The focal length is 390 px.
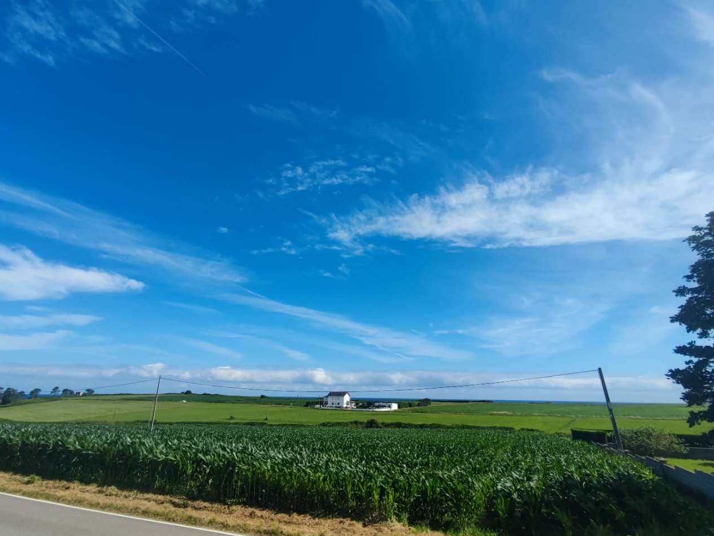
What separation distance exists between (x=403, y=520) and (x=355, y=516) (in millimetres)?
1445

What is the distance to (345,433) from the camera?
132 ft

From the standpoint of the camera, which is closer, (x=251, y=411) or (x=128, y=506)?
(x=128, y=506)

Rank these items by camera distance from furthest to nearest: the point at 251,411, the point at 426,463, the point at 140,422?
the point at 251,411, the point at 140,422, the point at 426,463

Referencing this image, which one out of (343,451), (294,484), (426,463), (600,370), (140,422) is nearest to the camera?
(294,484)

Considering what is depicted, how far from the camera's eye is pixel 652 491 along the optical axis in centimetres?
1156

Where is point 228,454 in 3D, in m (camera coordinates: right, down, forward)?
(-4.87, 7.03, 15.05)

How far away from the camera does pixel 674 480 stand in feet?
58.8

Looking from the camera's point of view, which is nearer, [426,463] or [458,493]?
[458,493]

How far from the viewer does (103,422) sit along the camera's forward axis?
2329 inches

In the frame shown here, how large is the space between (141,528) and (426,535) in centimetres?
707

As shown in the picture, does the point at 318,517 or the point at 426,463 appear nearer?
the point at 318,517

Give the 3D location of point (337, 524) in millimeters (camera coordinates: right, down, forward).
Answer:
(-548, 6994, 10994)

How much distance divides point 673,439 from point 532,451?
2184 cm

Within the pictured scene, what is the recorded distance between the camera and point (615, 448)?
3189 cm

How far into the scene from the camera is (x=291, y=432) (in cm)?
4018

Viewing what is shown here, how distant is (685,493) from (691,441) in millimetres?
33153

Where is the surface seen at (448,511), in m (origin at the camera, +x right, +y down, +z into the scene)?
(2.62, 6.99, 11.61)

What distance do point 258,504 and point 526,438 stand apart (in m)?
33.3

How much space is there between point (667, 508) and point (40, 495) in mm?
19501

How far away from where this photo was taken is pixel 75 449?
17.2 meters

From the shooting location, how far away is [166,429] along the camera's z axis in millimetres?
37114

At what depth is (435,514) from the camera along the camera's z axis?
11656mm
